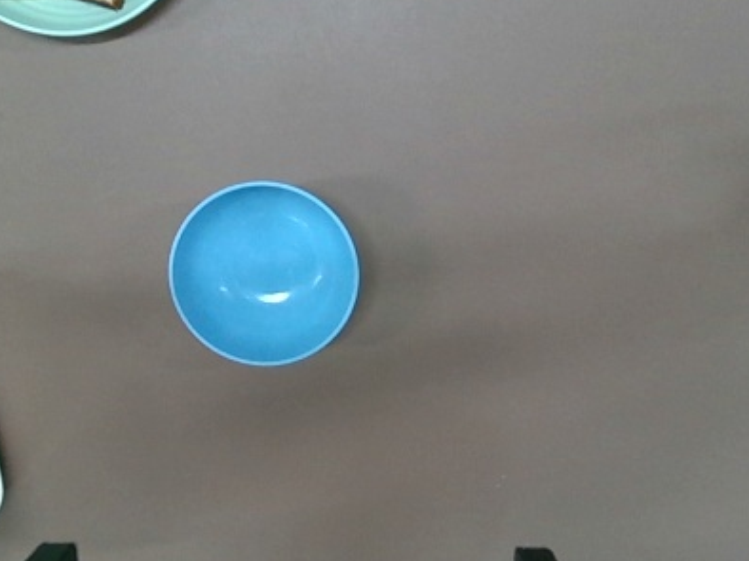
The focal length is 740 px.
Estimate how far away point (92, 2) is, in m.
0.516
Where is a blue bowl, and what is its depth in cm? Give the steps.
Location: (261, 267)
Opposite edges: (170, 272), (358, 272)
Size in pixels = 358 - 170 = 188 px
Physical size ≈ 13.5 cm
Depth = focal length · physical size / size in pixels = 740 · 13.5 / 188 = 53.1 cm
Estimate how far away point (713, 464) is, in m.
0.617
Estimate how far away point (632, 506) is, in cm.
62.6
